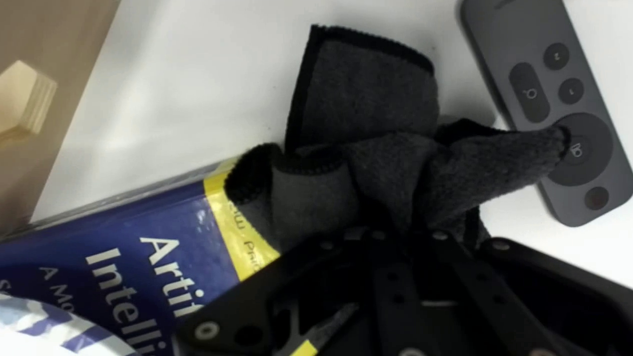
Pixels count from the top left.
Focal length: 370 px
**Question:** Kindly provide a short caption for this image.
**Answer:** A dark cloth rests between a blue book and a grey remote control.

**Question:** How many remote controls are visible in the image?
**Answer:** One remote control.

**Question:** Quick one: depth of the surface at (472,178)? Roughly is fine. Write numbers in words.
**Answer:** fourteen centimetres

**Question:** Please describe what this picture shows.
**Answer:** A black gripper is positioned at a dark grey cloth that lies partly over a blue and yellow book on a white surface, with a grey remote control nearby.

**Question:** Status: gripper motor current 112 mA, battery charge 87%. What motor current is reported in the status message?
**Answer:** The reported gripper motor current is 112 mA.

**Question:** the black cloth at (368,93) or the surface at (81,94) nearer to camera
**Answer:** the black cloth at (368,93)

